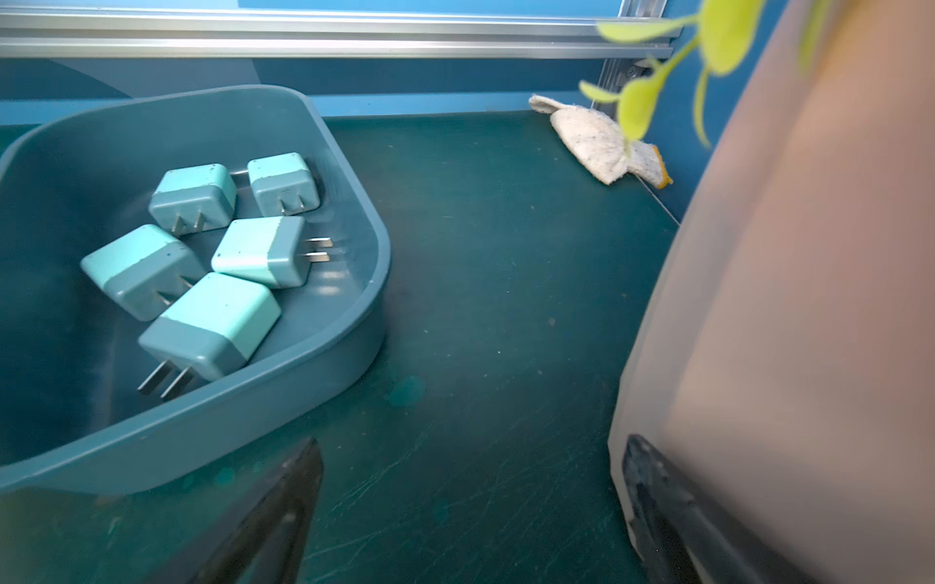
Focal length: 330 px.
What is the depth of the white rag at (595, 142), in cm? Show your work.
True size: about 18.1 cm
Edges: (529, 100), (663, 186)
Size in the image = sqrt((663 - 529)^2 + (186 - 100)^2) = 159 px
Distance = focal length * true size / size in the image = 330 * 18.1 / 159 = 37.6 cm
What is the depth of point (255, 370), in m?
0.122
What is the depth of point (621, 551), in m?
0.138
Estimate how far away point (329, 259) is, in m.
0.232
